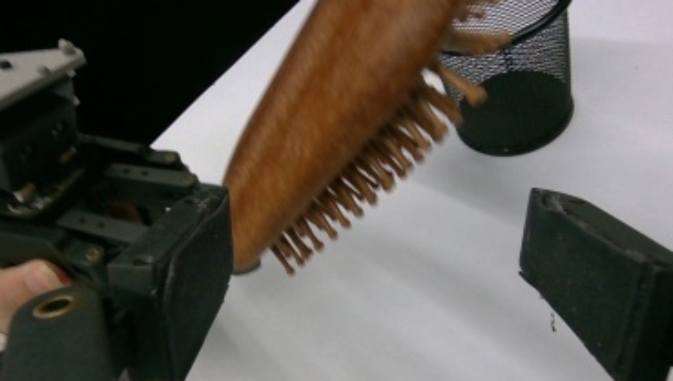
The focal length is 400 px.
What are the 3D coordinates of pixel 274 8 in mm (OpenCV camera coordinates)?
(-229, -673, 1451)

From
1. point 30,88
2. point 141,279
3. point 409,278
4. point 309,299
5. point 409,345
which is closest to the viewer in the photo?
point 141,279

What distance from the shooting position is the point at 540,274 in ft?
0.30

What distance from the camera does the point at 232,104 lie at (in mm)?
498

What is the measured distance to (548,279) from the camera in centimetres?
8.8

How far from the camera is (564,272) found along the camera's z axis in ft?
0.27

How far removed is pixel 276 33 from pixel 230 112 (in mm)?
149

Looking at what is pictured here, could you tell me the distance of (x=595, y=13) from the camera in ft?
1.03

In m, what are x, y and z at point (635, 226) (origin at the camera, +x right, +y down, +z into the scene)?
(0.165, 0.020, 0.215)

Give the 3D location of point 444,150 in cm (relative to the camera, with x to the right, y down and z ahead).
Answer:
(8.4, -3.1, 30.7)

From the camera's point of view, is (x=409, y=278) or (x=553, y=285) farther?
(x=409, y=278)

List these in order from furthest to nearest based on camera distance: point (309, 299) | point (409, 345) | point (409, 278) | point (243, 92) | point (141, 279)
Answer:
point (243, 92) → point (309, 299) → point (409, 278) → point (409, 345) → point (141, 279)

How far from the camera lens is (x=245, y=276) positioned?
0.32 m

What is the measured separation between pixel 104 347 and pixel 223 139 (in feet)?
1.41

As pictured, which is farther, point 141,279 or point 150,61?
point 150,61

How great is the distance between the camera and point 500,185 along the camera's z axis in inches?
10.54

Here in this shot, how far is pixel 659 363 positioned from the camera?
2.63 inches

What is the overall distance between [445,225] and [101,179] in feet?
0.68

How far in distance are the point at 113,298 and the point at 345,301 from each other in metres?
0.22

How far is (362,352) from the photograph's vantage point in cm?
24.7

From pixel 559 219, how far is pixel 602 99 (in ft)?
0.79

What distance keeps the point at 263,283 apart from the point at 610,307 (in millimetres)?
271

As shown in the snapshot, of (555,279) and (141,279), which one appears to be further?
(555,279)
